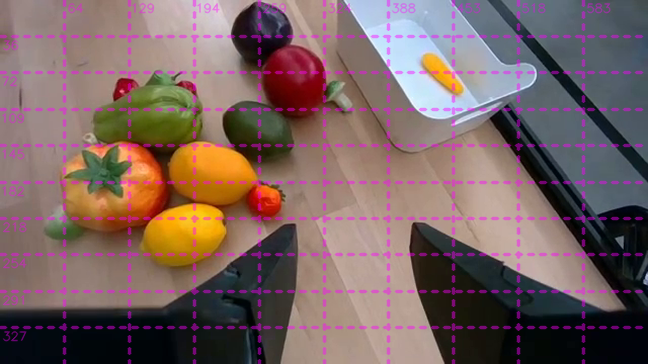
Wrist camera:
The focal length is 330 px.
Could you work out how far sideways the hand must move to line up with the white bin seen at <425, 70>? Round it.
In the left-right direction, the white bin seen at <425, 70> is displaced from the claw by 5 in to the right.
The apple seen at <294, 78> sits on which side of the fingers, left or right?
To reach the apple seen at <294, 78>, the hand has to go left.
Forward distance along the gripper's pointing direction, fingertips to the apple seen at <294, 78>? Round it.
Projected onto the approach axis, the distance from the fingertips to the apple seen at <294, 78> comes to 10 in.
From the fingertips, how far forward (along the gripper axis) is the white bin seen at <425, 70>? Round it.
In the pointing direction, the distance still to close between the jaws and the white bin seen at <425, 70> is 13 in.
